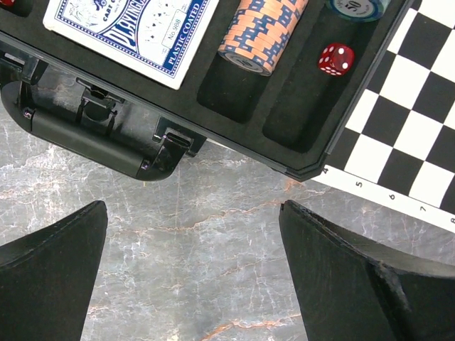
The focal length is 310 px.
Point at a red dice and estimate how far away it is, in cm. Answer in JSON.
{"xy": [336, 60], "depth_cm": 21.9}
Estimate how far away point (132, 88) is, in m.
0.203
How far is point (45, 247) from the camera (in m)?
0.089
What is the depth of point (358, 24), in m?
0.228
